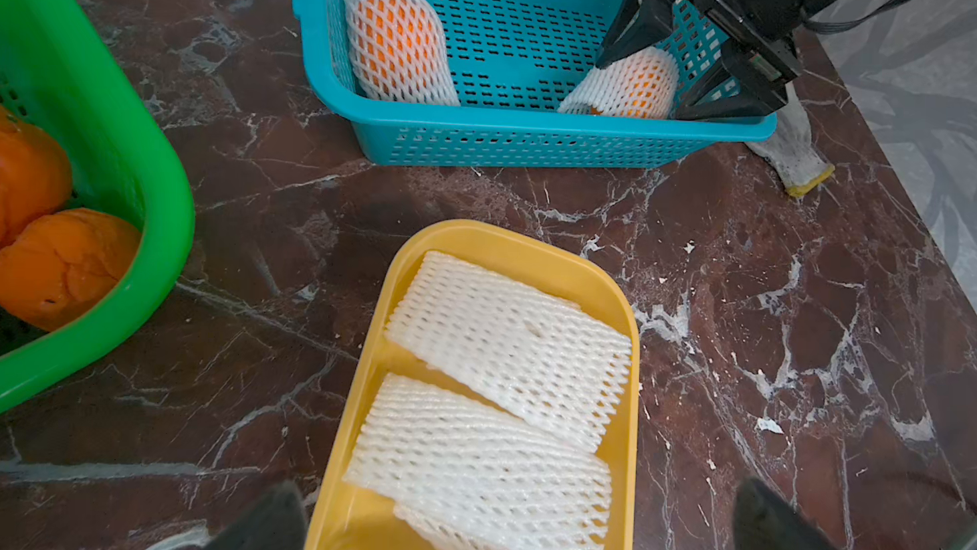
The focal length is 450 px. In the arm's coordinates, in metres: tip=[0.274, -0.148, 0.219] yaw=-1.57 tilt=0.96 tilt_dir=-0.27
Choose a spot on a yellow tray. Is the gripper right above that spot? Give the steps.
Yellow tray: pixel (355, 529)
Going straight down, the gripper lands at: (408, 490)
Gap right in the picture ≈ -0.019 m
Gap up in the picture ≈ -0.019 m
Picture right, in the arm's axes = (cos(yaw), sin(yaw)) = (cos(-1.57), sin(-1.57)) = (0.001, -1.000)
Picture up, in the arm's axes = (-sin(yaw), cos(yaw)) = (1.000, 0.001)
Move = gap right × picture right + gap up × picture up = -0.019 × (0.001, -1.000) + (-0.019) × (1.000, 0.001) = (-0.019, 0.019) m
Goal = tip + move = (0.274, -0.148) + (-0.019, 0.019) = (0.255, -0.129) m
Distance to move = √((-0.019)² + 0.019²) = 0.027 m
Lined up (within 0.02 m)? 0.027 ≥ 0.02, so no
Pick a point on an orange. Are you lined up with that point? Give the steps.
Orange: pixel (65, 261)
Going straight down, the gripper lands at: (408, 490)
Gap right in the picture ≈ -0.161 m
Gap up in the picture ≈ 0.087 m
Picture right, in the arm's axes = (cos(yaw), sin(yaw)) = (cos(-1.57), sin(-1.57)) = (0.001, -1.000)
Picture up, in the arm's axes = (-sin(yaw), cos(yaw)) = (1.000, 0.001)
Move = gap right × picture right + gap up × picture up = -0.161 × (0.001, -1.000) + 0.087 × (1.000, 0.001) = (0.087, 0.161) m
Goal = tip + move = (0.274, -0.148) + (0.087, 0.161) = (0.361, 0.013) m
Distance to move = √(0.087² + 0.161²) = 0.183 m
Lined up (within 0.02 m)? 0.183 ≥ 0.02, so no
